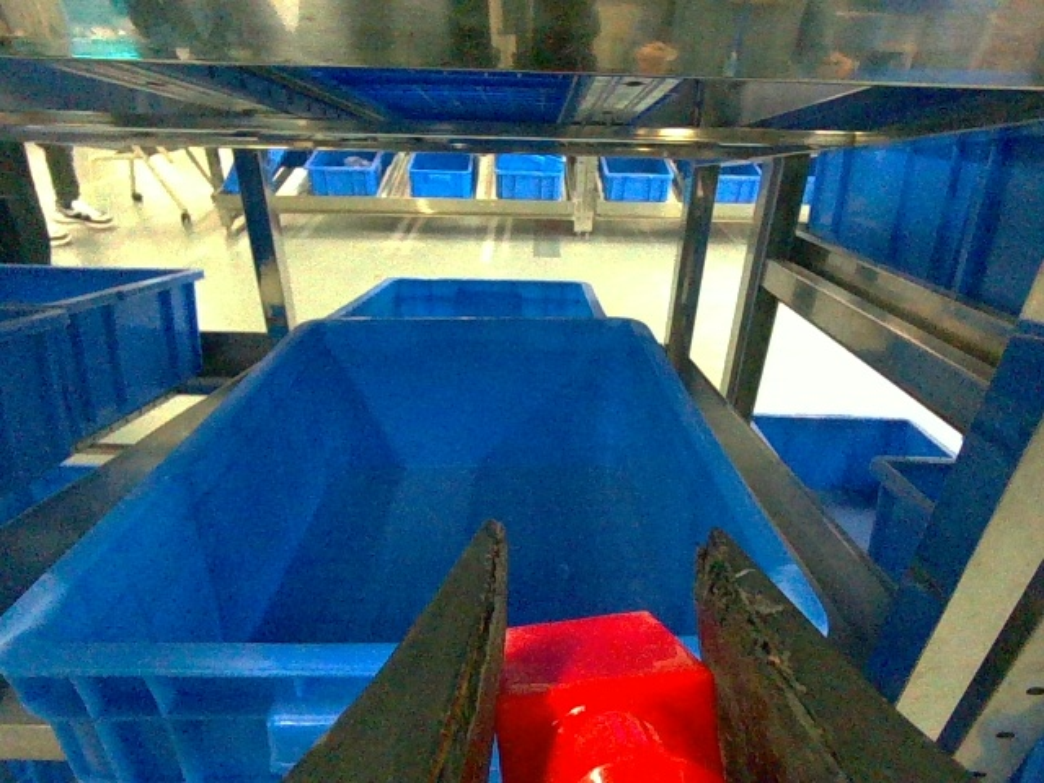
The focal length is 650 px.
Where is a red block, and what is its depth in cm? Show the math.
Pixel: (607, 700)
Endpoints: (498, 697), (713, 697)
Span in the image = 713 − 498 = 215 px
True span ≈ 2.8 cm
Distance = focal length × true span ÷ span in the image = 650 × 2.8 ÷ 215 = 8.5 cm
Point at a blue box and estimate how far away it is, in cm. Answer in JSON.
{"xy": [403, 297], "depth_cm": 103.6}
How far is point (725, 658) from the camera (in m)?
0.08
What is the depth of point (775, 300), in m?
1.00
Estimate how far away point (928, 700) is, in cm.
38.4
